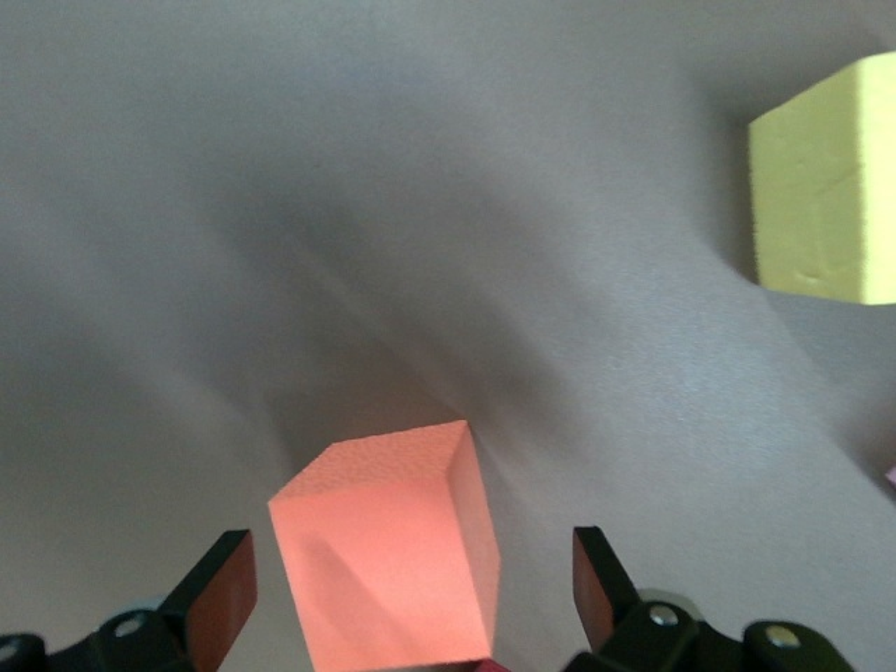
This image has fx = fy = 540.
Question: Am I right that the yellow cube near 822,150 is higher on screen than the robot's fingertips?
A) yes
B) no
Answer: A)

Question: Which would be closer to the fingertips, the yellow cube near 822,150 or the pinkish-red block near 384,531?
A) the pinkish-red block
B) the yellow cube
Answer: A)

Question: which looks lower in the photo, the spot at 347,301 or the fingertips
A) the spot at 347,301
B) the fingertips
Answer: B)

